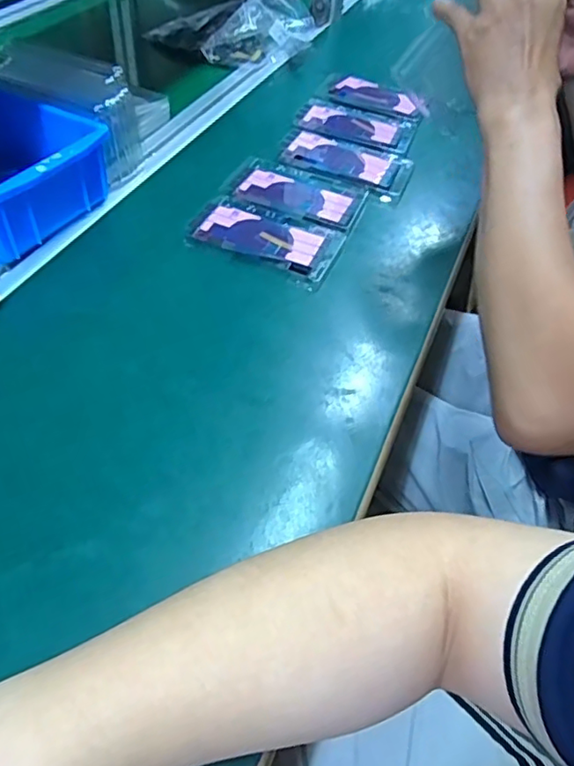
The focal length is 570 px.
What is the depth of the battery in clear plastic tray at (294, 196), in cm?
53.4
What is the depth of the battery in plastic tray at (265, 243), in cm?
48.7
